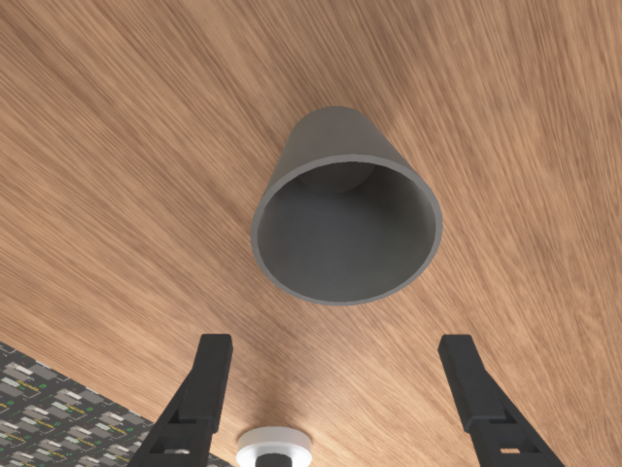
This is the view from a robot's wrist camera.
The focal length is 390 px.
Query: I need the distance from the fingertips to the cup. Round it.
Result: approximately 13 cm
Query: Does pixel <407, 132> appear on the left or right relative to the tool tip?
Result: right
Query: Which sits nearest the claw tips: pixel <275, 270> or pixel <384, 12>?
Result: pixel <275, 270>
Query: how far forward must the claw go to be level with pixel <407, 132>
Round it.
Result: approximately 15 cm
